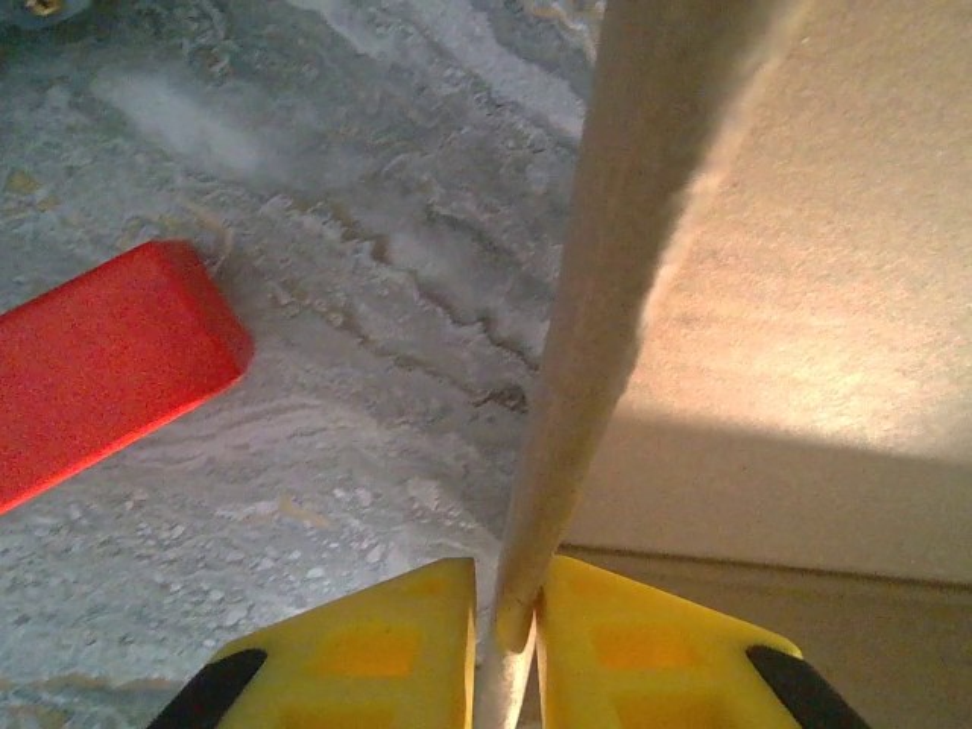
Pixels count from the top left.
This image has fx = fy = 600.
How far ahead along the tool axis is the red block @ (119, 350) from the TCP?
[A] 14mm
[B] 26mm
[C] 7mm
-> [B]
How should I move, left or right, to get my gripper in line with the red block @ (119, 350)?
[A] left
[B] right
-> [A]
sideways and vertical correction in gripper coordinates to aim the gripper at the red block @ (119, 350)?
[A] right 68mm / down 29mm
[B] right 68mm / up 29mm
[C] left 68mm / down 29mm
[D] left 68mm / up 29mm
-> [D]
